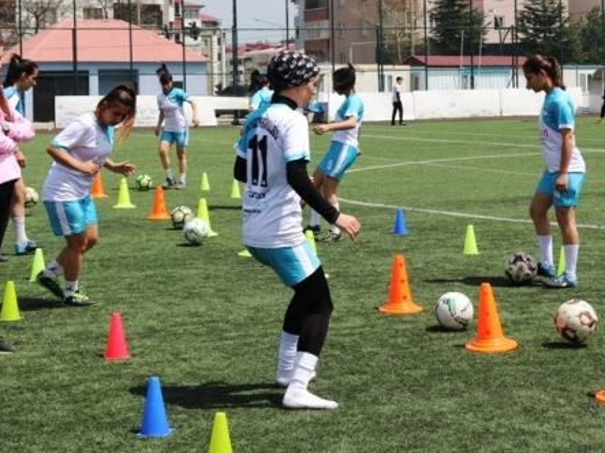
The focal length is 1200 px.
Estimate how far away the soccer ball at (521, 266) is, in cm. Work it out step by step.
Opposite edges: (505, 268), (537, 268)
Real size ~ 29.1 cm
Apparent size = 537 - 505 = 32 px
Depth = focal length * real size / apparent size = 1200 * 29.1 / 32 = 1091.2 cm
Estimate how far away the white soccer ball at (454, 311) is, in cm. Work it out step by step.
Opposite edges: (434, 311), (475, 311)
Real size ~ 29.4 cm
Apparent size = 475 - 434 = 41 px
Depth = focal length * real size / apparent size = 1200 * 29.4 / 41 = 860.5 cm
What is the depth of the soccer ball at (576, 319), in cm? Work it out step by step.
Opposite edges: (576, 299), (576, 345)
Real size ~ 31.4 cm
Apparent size = 345 - 299 = 46 px
Depth = focal length * real size / apparent size = 1200 * 31.4 / 46 = 819.1 cm
